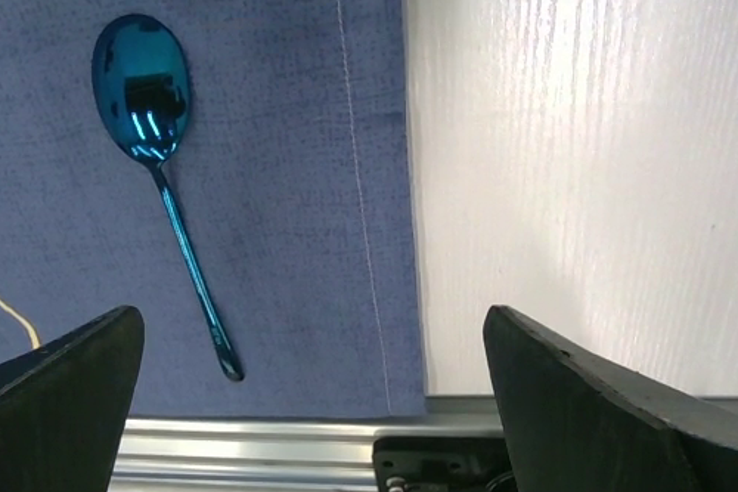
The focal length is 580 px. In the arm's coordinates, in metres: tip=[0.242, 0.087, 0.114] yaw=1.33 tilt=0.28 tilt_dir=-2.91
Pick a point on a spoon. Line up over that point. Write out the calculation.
Spoon: at (140, 74)
Spot straight below the gripper: (348, 141)
Gap right in the image ≈ -0.078 m
Gap up in the image ≈ 0.025 m
Image right, in the arm's axes = (cos(yaw), sin(yaw)) = (cos(1.33), sin(1.33)) = (0.238, 0.971)
Image up, in the arm's axes = (-sin(yaw), cos(yaw)) = (-0.971, 0.238)
Move = gap right · image right + gap up · image up = -0.078 · (0.238, 0.971) + 0.025 · (-0.971, 0.238) = (-0.043, -0.070) m
Goal = tip + move = (0.242, 0.087) + (-0.043, -0.070) = (0.199, 0.017) m
Distance to move = √((-0.043)² + (-0.070)²) = 0.082 m
Lined up before the move (within 0.02 m)? 0.082 ≥ 0.02, so no
